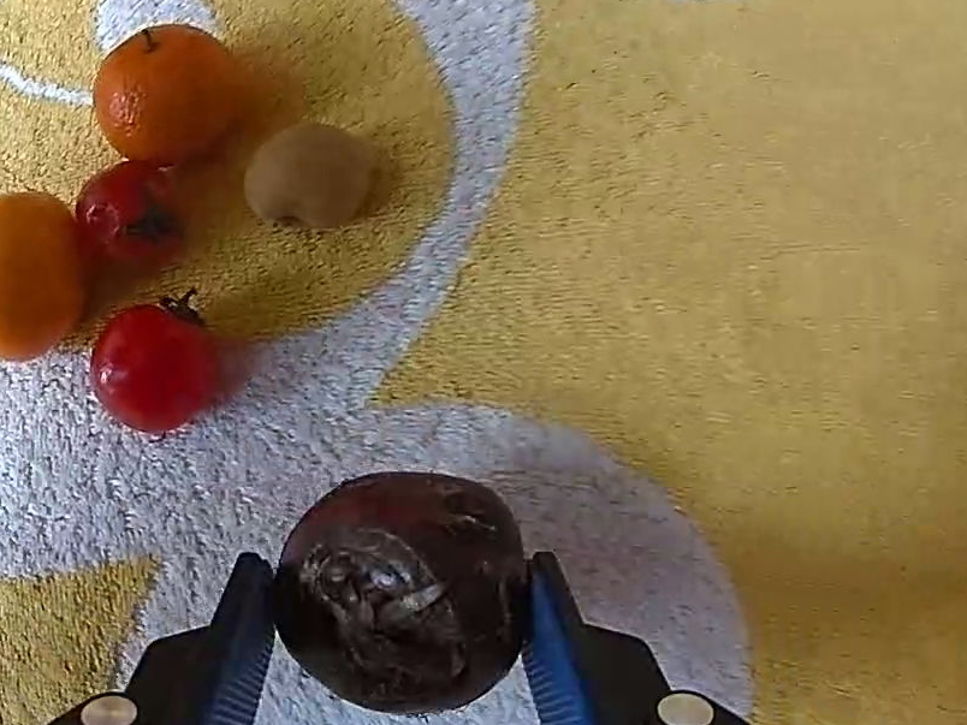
Give me the width of the small tan fruit at <308, 174>, please. Use centimetres. Tell me briefly.
Maybe 2.9 centimeters.
Teleop here, how wide is the red tomato at <154, 358> so I can set the jaws (centimetres)? Tell me briefly.
It's about 3.0 centimeters across.
Judging by the image, how wide do you think the dark brown fruit at <401, 576> is (centimetres)? Tell me briefly.
Around 4.0 centimeters across.
Give me the range from the camera to the small tan fruit at <308, 174>. Use centimetres. Tell me briefly.
The small tan fruit at <308, 174> sits about 16.5 centimeters away.
How far does the yellow towel lie from the point of view of this shot (centimetres)? Tell me briefly.
Maybe 16.2 centimeters.
